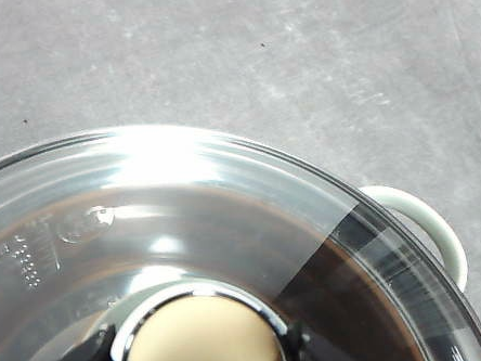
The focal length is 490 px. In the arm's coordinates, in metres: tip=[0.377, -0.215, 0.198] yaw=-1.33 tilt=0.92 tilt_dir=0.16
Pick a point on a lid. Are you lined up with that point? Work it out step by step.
Lid: at (7, 267)
Where the gripper would land if lowered vertically: (201, 340)
Gap right in the picture: about -0.073 m
Gap up in the picture: about 0.050 m
Picture right, in the arm's axes = (cos(yaw), sin(yaw)) = (cos(-1.33), sin(-1.33)) = (0.238, -0.971)
Picture up, in the arm's axes = (-sin(yaw), cos(yaw)) = (0.971, 0.238)
Move = gap right * picture right + gap up * picture up = -0.073 * (0.238, -0.971) + 0.050 * (0.971, 0.238) = (0.031, 0.083) m
Target = tip + move = (0.377, -0.215) + (0.031, 0.083) = (0.408, -0.132) m
Length of the move = sqrt(0.031^2 + 0.083^2) = 0.089 m
Lined up (within 0.02 m)? 0.089 >= 0.02, so no
